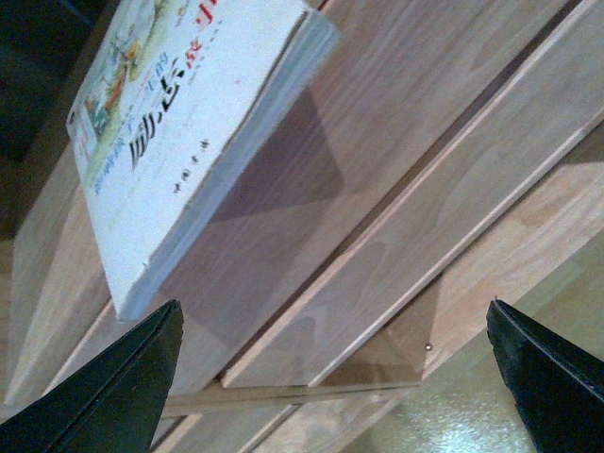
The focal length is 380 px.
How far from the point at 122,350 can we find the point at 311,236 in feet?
0.639

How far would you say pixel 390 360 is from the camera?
69.3 cm

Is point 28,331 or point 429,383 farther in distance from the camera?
point 429,383

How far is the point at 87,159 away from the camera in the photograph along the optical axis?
0.783 feet

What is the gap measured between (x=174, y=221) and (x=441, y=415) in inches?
30.44

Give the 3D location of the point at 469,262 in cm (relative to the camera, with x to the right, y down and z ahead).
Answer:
(30.5, 5.8, 68.1)

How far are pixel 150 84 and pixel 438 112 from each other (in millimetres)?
174

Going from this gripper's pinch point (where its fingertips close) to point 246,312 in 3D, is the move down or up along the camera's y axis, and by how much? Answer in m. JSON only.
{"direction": "down", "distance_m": 0.041}

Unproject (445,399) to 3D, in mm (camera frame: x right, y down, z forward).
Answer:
(287, 337, 743)

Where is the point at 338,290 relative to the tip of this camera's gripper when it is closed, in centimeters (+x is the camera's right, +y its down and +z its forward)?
(2.5, 3.1, 24.0)

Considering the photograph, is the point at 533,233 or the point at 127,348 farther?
the point at 533,233

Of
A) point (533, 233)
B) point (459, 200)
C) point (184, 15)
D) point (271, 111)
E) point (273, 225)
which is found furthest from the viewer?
point (533, 233)

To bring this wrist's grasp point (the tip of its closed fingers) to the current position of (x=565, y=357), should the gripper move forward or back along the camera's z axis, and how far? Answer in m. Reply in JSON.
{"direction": "back", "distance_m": 0.025}

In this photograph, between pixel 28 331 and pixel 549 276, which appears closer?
pixel 28 331

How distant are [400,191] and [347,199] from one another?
0.166 ft

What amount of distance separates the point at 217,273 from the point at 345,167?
0.349 feet

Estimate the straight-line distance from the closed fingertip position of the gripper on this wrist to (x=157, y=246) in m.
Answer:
0.082

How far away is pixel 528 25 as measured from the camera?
22.8 cm

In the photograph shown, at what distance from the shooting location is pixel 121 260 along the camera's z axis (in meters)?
0.167

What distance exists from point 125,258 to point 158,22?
0.138 m

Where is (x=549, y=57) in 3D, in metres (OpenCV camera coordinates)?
(0.173, -0.122, 0.260)

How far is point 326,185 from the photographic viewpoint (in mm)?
237

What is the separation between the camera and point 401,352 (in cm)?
73.4

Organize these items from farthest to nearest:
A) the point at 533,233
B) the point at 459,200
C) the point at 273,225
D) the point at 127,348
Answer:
the point at 533,233
the point at 459,200
the point at 273,225
the point at 127,348

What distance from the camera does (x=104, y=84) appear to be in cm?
25.5

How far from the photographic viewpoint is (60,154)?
0.323 metres

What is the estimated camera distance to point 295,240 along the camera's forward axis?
259 millimetres
